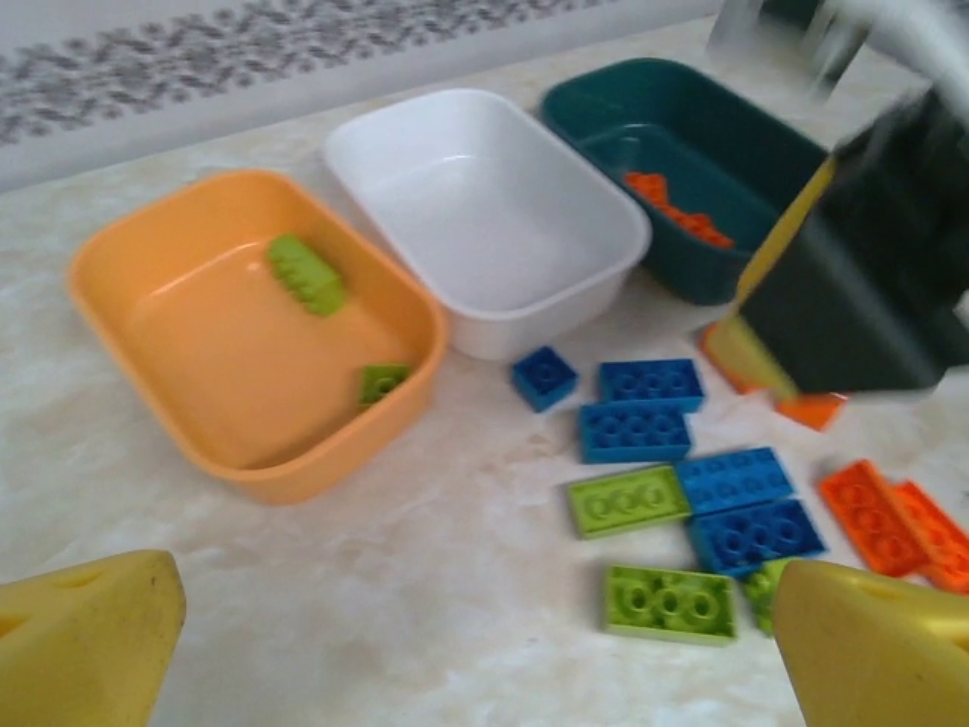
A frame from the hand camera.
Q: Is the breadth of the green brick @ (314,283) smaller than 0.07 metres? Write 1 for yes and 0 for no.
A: 1
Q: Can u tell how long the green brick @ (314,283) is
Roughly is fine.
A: 0.07 metres
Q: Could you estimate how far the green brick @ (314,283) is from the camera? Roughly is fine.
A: 0.41 metres
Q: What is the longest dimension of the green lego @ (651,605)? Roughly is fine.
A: 0.06 metres
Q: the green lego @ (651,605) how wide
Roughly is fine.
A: 0.03 metres
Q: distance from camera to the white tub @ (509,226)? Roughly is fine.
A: 0.49 metres
